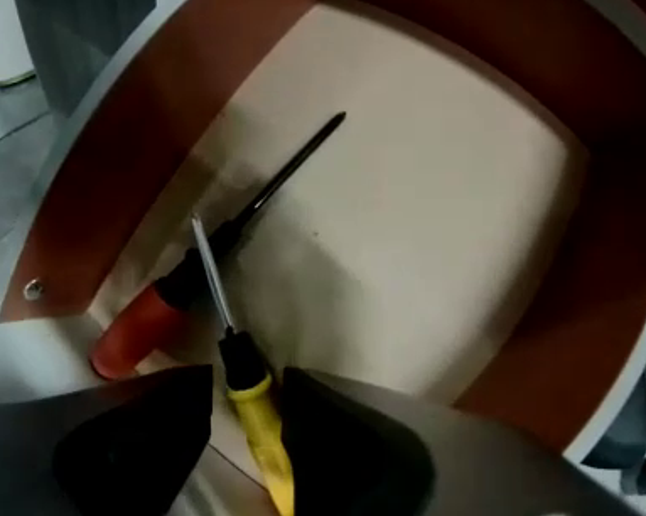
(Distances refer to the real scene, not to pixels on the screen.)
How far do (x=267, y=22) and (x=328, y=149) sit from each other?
0.07 meters

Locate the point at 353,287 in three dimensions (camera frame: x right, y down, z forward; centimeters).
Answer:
(1.2, 1.2, 10.3)

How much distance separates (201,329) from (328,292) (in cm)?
5.6

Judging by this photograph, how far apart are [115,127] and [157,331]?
0.08 metres

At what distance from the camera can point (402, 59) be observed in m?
0.10

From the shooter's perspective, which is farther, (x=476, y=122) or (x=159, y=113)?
(x=476, y=122)

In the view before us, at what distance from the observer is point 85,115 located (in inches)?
2.12

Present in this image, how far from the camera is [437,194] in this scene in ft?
0.34

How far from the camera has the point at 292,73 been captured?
0.11 m

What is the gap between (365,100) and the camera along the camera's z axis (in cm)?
10.5

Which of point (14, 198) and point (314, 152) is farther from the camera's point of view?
point (14, 198)

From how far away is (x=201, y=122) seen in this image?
10.1cm

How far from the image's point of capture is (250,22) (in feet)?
0.28

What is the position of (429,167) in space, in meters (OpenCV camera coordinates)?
(0.045, -0.036, 0.104)

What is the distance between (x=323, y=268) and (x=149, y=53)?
10.3 centimetres

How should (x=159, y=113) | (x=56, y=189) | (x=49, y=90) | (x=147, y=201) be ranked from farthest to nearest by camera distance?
1. (x=49, y=90)
2. (x=147, y=201)
3. (x=159, y=113)
4. (x=56, y=189)

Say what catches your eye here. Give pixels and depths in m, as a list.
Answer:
- pale beige floor (422, 159): 0.104 m
- dark shaft (289, 171): 0.102 m

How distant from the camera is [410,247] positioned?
0.339 ft
